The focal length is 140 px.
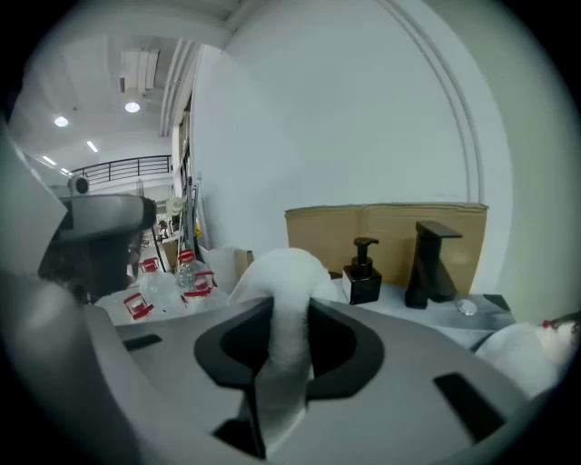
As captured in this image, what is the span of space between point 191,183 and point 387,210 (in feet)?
4.230

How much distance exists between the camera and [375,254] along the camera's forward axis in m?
0.327

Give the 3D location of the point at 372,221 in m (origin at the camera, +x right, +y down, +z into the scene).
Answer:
(0.209, -0.022, 0.320)

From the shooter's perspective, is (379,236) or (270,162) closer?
(379,236)

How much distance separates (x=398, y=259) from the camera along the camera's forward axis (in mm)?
286

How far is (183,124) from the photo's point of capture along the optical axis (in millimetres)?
3076

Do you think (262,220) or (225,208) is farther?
(225,208)

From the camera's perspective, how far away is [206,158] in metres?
1.096

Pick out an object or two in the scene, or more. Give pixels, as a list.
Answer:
- towel [286,300]

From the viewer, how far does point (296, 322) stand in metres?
0.094

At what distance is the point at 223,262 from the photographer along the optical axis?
2.933ft

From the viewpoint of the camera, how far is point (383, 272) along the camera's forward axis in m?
0.315

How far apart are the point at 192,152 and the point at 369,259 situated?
221.4cm

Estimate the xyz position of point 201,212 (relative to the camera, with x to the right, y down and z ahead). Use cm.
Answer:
(-104.8, -19.7, 143.1)

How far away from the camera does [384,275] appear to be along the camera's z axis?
1.028 feet

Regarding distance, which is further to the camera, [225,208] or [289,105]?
[225,208]

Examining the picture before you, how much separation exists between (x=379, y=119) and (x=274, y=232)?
57.0 centimetres

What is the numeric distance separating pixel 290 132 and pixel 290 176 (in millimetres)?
172
